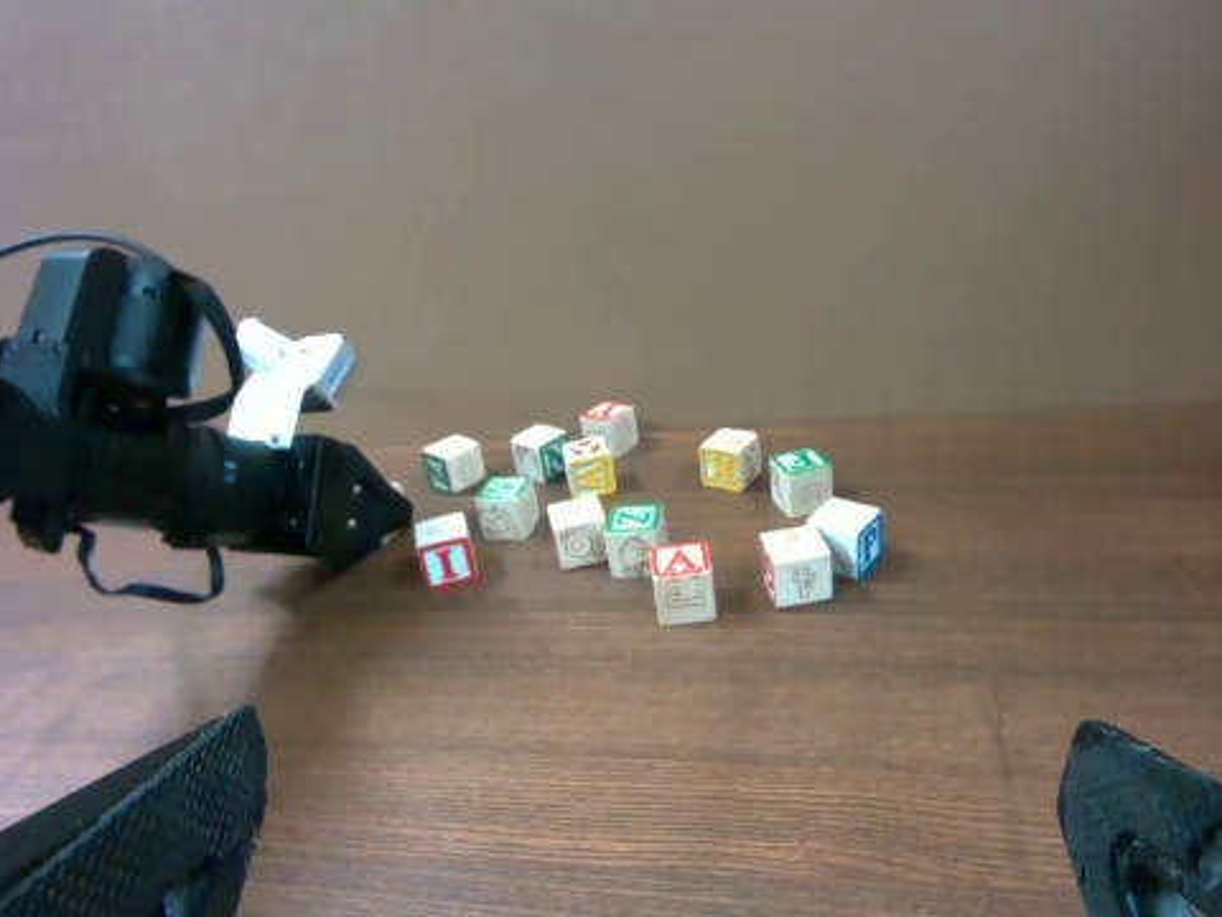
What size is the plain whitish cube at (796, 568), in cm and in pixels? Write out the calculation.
Actual size ≈ 4.0 cm
Endpoints: (791, 528), (802, 606)
Apparent size = sqrt((802 - 791)^2 + (606 - 528)^2) = 79 px
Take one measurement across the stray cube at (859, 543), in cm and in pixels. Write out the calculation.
Actual size ≈ 4.5 cm
Endpoints: (833, 497), (875, 570)
Apparent size = sqrt((875 - 833)^2 + (570 - 497)^2) = 84 px
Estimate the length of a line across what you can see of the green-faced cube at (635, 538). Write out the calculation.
Actual size ≈ 4.0 cm
Endpoints: (635, 505), (635, 576)
Apparent size = 576 - 505 = 71 px
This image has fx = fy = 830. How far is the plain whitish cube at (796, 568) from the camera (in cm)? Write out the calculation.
Depth = focal length * actual size / apparent size = 830 * 4.0 / 79 = 42.0 cm
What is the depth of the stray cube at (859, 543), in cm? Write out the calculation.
Depth = focal length * actual size / apparent size = 830 * 4.5 / 84 = 44.5 cm
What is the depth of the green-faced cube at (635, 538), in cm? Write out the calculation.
Depth = focal length * actual size / apparent size = 830 * 4.0 / 71 = 46.8 cm
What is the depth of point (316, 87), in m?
0.566
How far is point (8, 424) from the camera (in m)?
0.325
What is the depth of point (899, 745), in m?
0.335
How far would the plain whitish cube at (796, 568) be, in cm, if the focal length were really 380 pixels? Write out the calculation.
Depth = focal length * actual size / apparent size = 380 * 4.0 / 79 = 19.2 cm
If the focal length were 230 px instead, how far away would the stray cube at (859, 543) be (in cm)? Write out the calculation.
Depth = focal length * actual size / apparent size = 230 * 4.5 / 84 = 12.3 cm
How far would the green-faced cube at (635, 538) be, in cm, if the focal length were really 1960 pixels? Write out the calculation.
Depth = focal length * actual size / apparent size = 1960 * 4.0 / 71 = 110.4 cm
